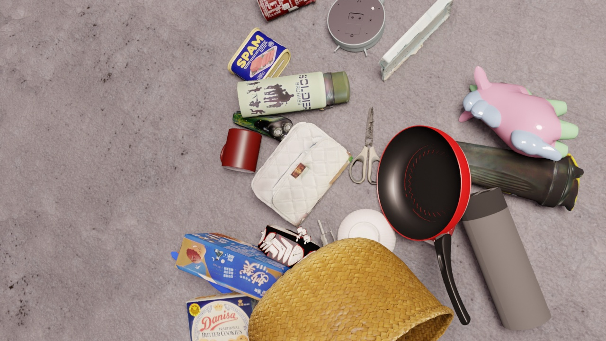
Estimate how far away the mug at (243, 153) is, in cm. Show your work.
Edges: (244, 129), (236, 171)
Real size across the line of sight ≈ 9.3 cm
Size in pixels = √((244 − 236)² + (171 − 129)²) = 43 px
Focal length ≈ 430 px
Depth = focal length × real size / size in pixels = 430 × 9.3 / 43 = 93.0 cm
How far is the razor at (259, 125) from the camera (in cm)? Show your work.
Edges: (235, 112), (288, 132)
Real size across the line of sight ≈ 12.3 cm
Size in pixels = √((288 − 235)² + (132 − 112)²) = 57 px
Depth = focal length × real size / size in pixels = 430 × 12.3 / 57 = 92.8 cm
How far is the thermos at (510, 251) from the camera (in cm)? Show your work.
Edges: (475, 192), (530, 329)
Real size across the line of sight ≈ 26.2 cm
Size in pixels = √((530 − 475)² + (329 − 192)²) = 148 px
Depth = focal length × real size / size in pixels = 430 × 26.2 / 148 = 76.1 cm
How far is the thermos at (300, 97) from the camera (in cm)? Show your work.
Edges: (237, 100), (349, 86)
Real size across the line of sight ≈ 23.7 cm
Size in pixels = √((349 − 237)² + (100 − 86)²) = 113 px
Depth = focal length × real size / size in pixels = 430 × 23.7 / 113 = 90.2 cm
